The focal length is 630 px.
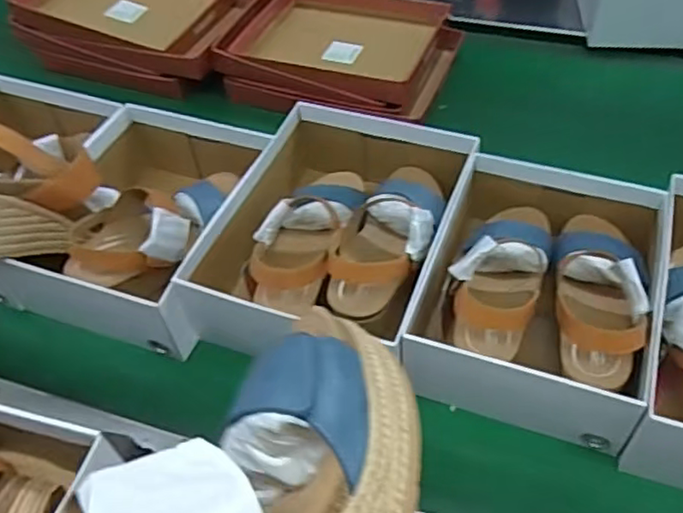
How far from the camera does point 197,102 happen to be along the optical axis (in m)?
0.97

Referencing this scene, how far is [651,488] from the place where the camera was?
0.55 meters

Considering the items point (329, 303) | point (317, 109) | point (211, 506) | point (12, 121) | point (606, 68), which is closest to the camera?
point (211, 506)

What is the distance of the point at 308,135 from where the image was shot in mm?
848

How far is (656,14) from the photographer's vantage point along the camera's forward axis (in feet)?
3.12

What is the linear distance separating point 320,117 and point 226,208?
0.655 feet

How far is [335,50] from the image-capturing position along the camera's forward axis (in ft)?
3.13

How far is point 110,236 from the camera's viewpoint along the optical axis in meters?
0.70

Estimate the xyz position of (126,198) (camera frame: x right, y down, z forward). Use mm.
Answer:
(-233, -63, 694)

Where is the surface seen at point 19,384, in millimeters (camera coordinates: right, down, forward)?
(-338, 135, 679)

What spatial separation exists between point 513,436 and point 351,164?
407 mm

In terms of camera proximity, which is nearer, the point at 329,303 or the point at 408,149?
the point at 329,303

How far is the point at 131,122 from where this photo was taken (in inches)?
32.51

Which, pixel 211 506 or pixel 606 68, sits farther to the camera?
pixel 606 68

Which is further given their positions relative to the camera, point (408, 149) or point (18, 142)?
point (408, 149)

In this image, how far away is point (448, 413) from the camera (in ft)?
2.09

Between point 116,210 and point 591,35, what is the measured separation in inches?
30.64

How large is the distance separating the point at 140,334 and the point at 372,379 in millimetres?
470

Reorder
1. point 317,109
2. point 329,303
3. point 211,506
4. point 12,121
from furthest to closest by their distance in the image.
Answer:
point 12,121
point 317,109
point 329,303
point 211,506

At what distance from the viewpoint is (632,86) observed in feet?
3.19

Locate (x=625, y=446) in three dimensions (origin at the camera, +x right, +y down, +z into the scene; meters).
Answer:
(0.262, 0.175, 0.566)

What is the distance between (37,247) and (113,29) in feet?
1.68

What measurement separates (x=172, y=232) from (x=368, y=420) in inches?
18.33
